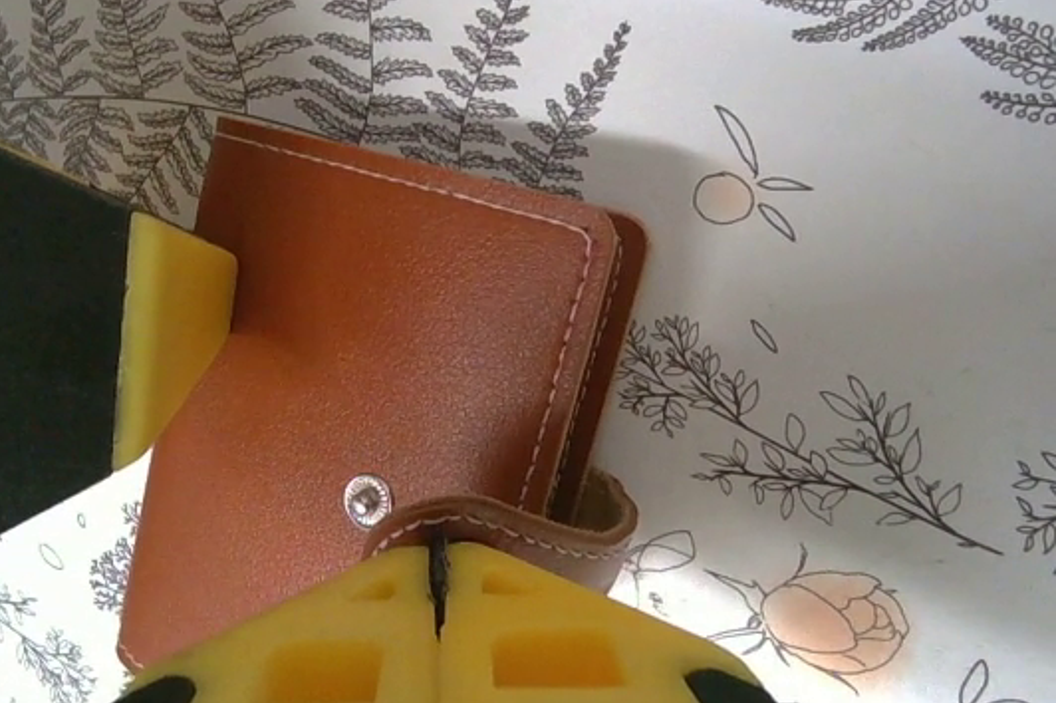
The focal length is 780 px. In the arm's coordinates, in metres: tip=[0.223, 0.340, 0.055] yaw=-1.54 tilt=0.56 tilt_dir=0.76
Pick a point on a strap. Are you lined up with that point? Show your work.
Strap: pixel (582, 549)
Going straight down, the gripper lands at: (528, 491)
Error right in the picture ≈ 0.015 m
Error up in the picture ≈ 0.003 m
Picture right, in the arm's axes = (cos(yaw), sin(yaw)) = (cos(-1.54), sin(-1.54)) = (0.031, -1.000)
Picture up, in the arm's axes = (-sin(yaw), cos(yaw)) = (1.000, 0.031)
Move = error right × picture right + error up × picture up = 0.015 × (0.031, -1.000) + 0.003 × (1.000, 0.031) = (0.003, -0.015) m
New position = tip + move = (0.223, 0.340) + (0.003, -0.015) = (0.226, 0.325) m
Length of the move = √(0.003² + (-0.015)²) = 0.015 m
Lined up (within 0.02 m)? 0.015 < 0.02, so yes
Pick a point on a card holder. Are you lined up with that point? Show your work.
Card holder: pixel (431, 318)
Going straight down, the gripper lands at: (528, 491)
Error right in the picture ≈ -0.008 m
Error up in the picture ≈ 0.030 m
Picture right, in the arm's axes = (cos(yaw), sin(yaw)) = (cos(-1.54), sin(-1.54)) = (0.031, -1.000)
Picture up, in the arm's axes = (-sin(yaw), cos(yaw)) = (1.000, 0.031)
Move = error right × picture right + error up × picture up = -0.008 × (0.031, -1.000) + 0.030 × (1.000, 0.031) = (0.030, 0.009) m
New position = tip + move = (0.223, 0.340) + (0.030, 0.009) = (0.253, 0.349) m
Length of the move = √(0.030² + 0.009²) = 0.031 m
Lined up (within 0.02 m)? 0.031 ≥ 0.02, so no
